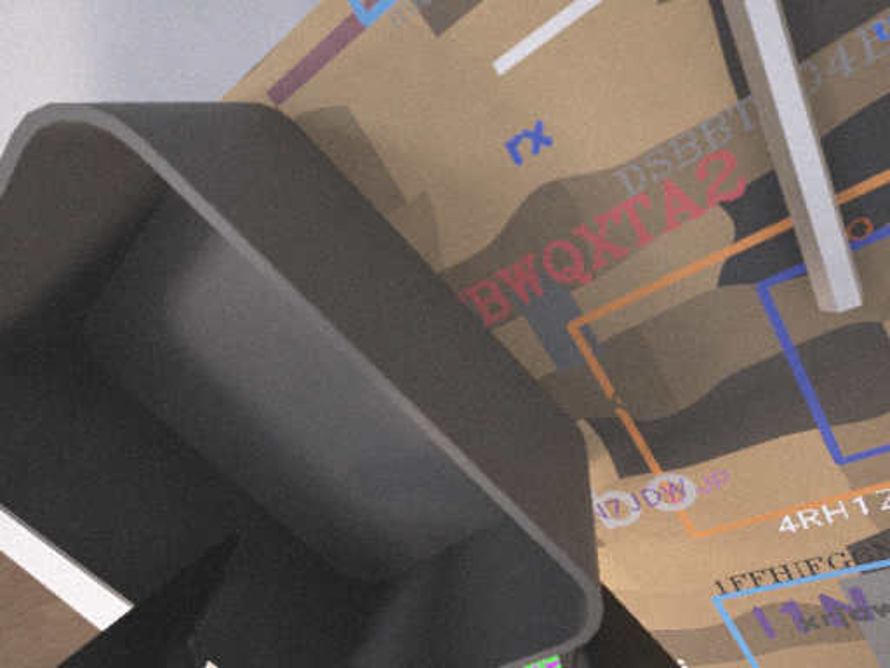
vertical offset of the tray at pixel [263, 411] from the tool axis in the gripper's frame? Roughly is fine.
Shift 31 mm up to line up.
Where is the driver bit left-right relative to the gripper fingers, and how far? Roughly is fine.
I'd say 77 mm to the right.
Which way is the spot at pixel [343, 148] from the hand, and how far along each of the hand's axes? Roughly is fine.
About 10 mm to the left, 104 mm up and 11 mm forward.
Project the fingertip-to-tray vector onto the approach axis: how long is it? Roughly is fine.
24 mm more.
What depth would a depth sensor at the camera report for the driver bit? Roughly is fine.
Around 88 mm.
